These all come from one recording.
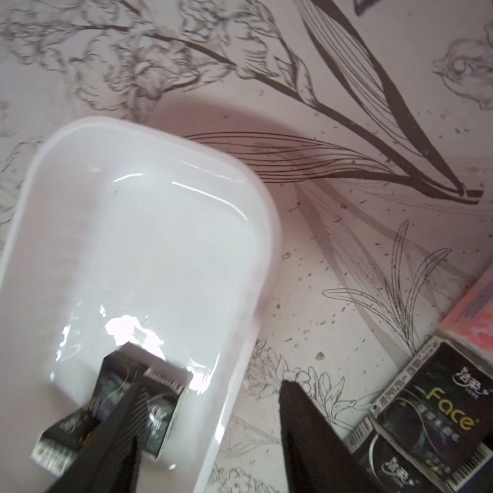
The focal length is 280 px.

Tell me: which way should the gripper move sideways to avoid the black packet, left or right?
left

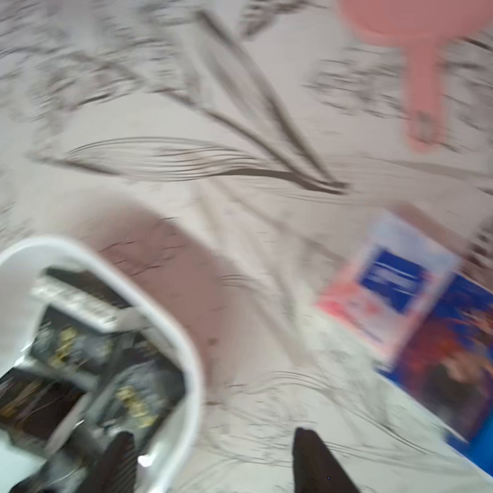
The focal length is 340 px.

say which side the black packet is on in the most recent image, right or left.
left

